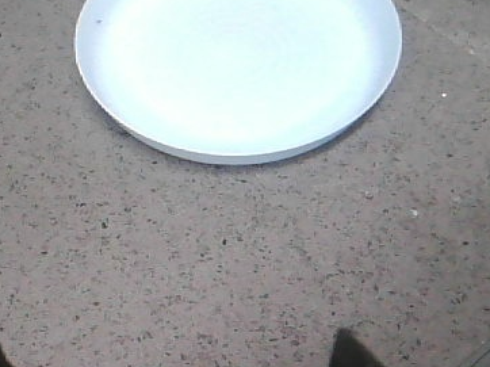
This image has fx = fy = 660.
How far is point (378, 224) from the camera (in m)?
0.33
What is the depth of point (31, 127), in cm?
37.3
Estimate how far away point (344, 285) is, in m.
0.31
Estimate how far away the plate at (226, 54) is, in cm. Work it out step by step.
Real size ≈ 17.9 cm
Edges: (76, 56), (398, 56)
Size in the image = 398 - 76 = 322 px
Depth = focal length × real size / size in the image = 660 × 17.9 / 322 = 36.7 cm
